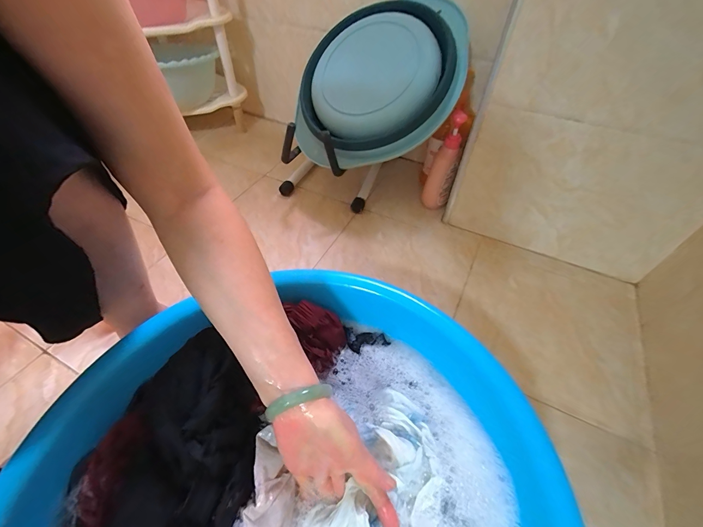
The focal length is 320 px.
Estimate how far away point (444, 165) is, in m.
0.723
